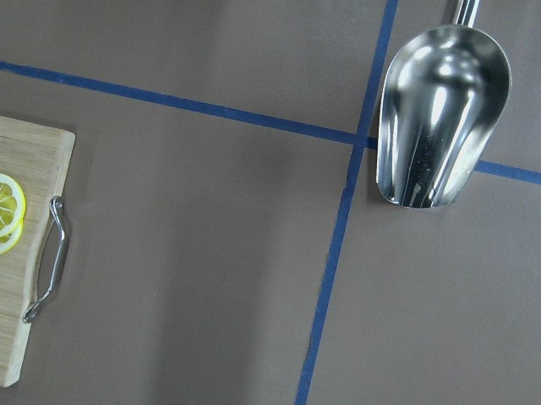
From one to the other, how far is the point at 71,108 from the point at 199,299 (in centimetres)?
21.8

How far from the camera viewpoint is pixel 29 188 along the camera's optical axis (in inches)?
13.97

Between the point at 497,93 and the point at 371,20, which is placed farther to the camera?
the point at 371,20

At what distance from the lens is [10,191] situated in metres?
0.35

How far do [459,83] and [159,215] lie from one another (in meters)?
0.28

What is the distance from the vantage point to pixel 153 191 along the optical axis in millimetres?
364

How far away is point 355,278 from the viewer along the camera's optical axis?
350 millimetres

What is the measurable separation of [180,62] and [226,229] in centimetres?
16.2

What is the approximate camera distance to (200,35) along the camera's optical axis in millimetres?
365

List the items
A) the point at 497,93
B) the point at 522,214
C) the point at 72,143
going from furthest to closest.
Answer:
1. the point at 72,143
2. the point at 522,214
3. the point at 497,93

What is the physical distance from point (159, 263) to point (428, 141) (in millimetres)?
261

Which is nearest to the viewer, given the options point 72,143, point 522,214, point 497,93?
point 497,93

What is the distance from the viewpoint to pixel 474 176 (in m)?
0.35

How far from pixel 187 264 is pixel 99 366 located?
12.6 cm

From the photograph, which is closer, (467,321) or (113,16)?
(467,321)

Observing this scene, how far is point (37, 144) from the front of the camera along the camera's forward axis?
356 mm

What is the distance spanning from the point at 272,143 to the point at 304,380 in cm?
21.6

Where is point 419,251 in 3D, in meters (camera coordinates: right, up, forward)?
(0.132, -0.044, 0.347)

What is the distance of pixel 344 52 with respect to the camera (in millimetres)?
356

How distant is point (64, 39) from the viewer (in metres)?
0.37

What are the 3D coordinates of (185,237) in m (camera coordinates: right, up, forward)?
(-0.079, -0.034, 0.361)

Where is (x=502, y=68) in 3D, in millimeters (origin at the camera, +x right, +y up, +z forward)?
(181, 104, 305)
